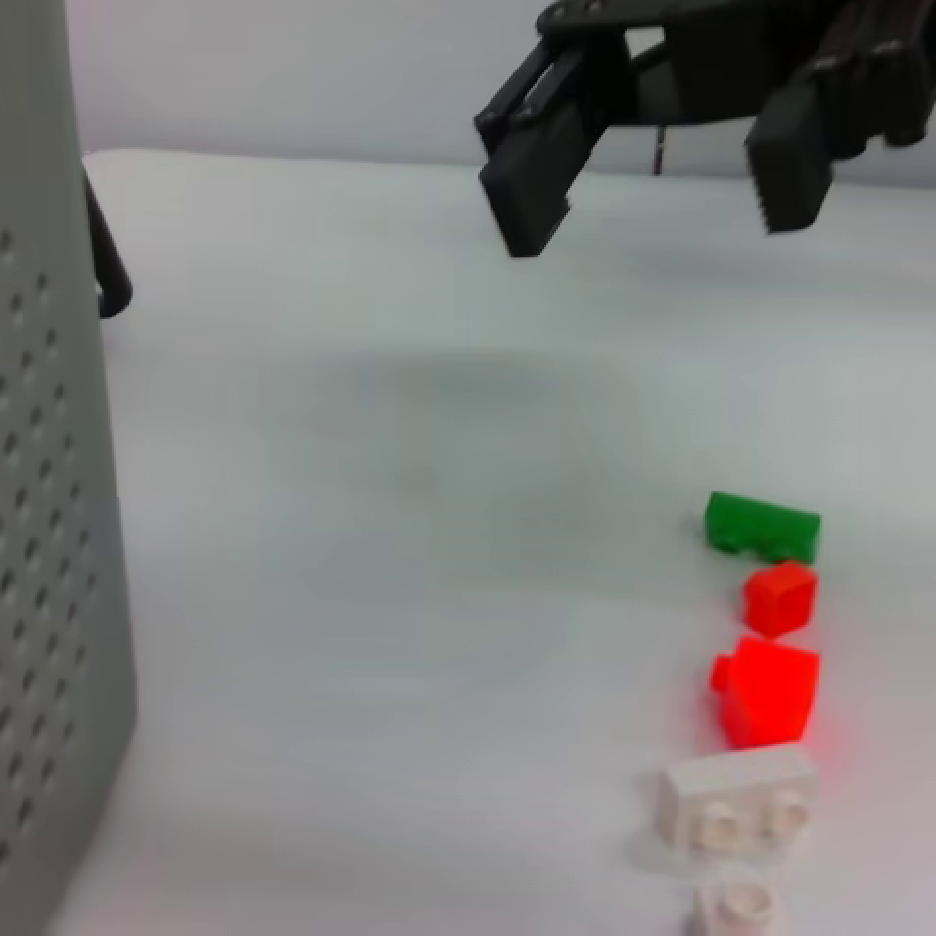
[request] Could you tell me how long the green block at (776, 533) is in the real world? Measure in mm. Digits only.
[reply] 31
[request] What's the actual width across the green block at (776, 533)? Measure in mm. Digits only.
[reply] 15
